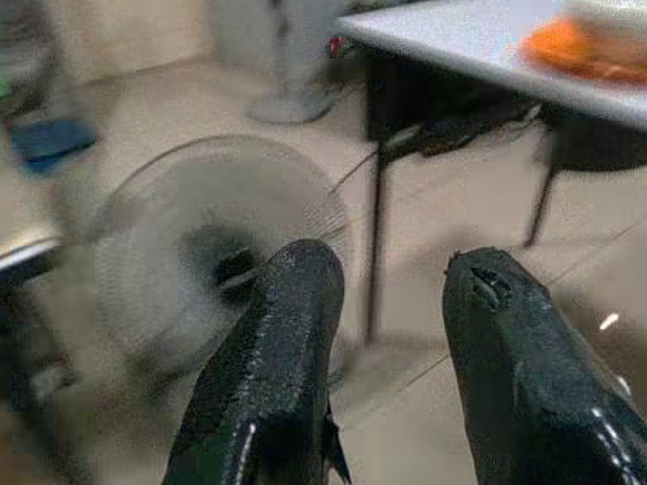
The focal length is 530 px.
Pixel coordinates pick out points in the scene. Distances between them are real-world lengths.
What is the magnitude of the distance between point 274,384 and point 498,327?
3.1 cm

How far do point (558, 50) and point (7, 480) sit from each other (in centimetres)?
104.2

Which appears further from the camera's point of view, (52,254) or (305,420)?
(52,254)

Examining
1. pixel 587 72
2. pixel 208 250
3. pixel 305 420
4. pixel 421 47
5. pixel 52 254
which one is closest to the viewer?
pixel 305 420

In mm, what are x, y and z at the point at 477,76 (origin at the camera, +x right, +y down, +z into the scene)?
(183, -196, 608)

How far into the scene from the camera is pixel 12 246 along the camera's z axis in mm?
326

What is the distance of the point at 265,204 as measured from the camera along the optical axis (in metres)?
0.918

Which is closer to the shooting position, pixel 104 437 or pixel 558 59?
pixel 558 59

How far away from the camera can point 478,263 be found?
0.276ft

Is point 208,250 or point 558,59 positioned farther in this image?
point 208,250

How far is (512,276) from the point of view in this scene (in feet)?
0.256

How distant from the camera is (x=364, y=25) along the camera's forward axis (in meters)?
0.772

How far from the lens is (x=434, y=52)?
66.2 centimetres

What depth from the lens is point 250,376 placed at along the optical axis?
0.064 m

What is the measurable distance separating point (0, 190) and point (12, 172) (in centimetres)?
2.7

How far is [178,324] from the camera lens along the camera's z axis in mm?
883

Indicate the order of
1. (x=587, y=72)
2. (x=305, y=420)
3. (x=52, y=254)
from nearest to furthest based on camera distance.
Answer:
(x=305, y=420) → (x=52, y=254) → (x=587, y=72)

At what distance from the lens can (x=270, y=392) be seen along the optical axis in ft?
0.202

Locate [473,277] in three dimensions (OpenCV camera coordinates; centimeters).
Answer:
(2.4, 0.6, 8.2)

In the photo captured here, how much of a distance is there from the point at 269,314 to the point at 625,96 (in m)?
0.559

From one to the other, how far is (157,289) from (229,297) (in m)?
0.110

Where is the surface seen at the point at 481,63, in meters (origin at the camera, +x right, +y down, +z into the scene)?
(0.188, -0.213, 0.610)

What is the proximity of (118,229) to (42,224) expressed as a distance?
477mm
